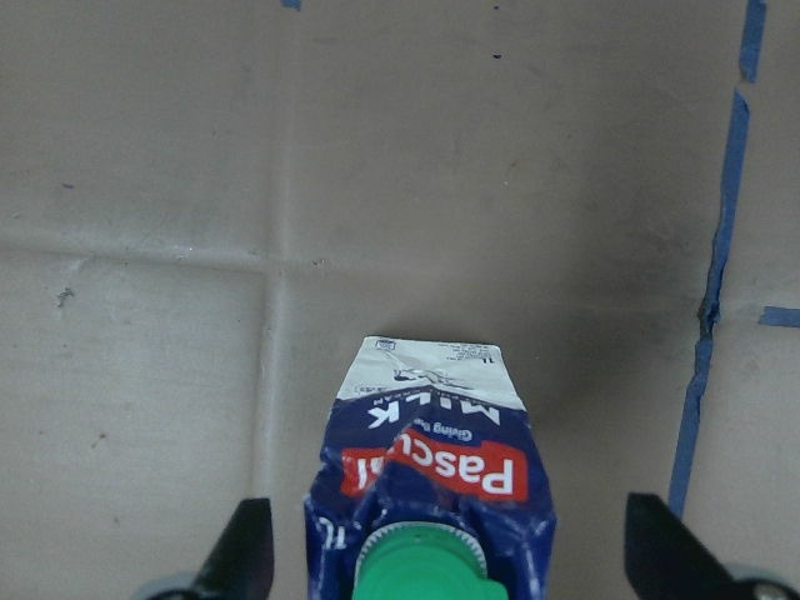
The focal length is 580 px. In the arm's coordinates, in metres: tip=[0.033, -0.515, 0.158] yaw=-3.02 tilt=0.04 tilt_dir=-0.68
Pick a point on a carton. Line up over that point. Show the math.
Carton: pixel (431, 500)
Going straight down, the gripper lands at: (445, 510)
Error right in the image ≈ -0.004 m
Error up in the image ≈ 0.010 m
Image right, in the arm's axes = (cos(yaw), sin(yaw)) = (cos(-3.02), sin(-3.02)) = (-0.993, -0.121)
Image up, in the arm's axes = (-sin(yaw), cos(yaw)) = (0.121, -0.993)
Move = error right × image right + error up × image up = -0.004 × (-0.993, -0.121) + 0.010 × (0.121, -0.993) = (0.005, -0.009) m
Target = tip + move = (0.033, -0.515) + (0.005, -0.009) = (0.038, -0.524) m
Distance to move = √(0.005² + (-0.009)²) = 0.010 m
Lined up before the move (within 0.02 m)? 0.010 < 0.02, so yes
